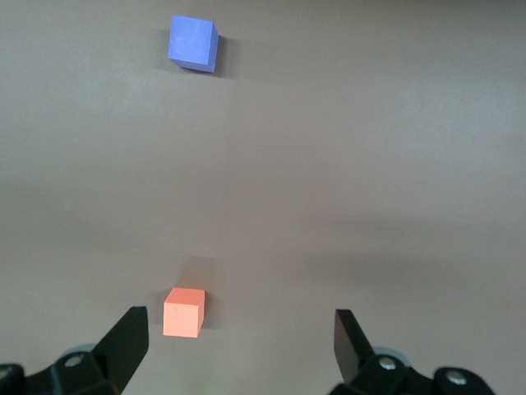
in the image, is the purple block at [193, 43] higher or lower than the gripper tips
higher
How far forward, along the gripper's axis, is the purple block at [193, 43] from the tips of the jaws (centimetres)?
33.0 cm
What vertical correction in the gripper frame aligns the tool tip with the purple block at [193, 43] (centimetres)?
25.1 cm up
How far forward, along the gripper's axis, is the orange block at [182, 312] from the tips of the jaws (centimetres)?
36.7 cm
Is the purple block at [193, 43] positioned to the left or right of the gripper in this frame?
left
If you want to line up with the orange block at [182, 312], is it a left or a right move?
left
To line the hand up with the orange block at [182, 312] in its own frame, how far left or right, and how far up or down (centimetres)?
12.8 cm left; 18.0 cm down
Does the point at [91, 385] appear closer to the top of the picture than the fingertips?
no
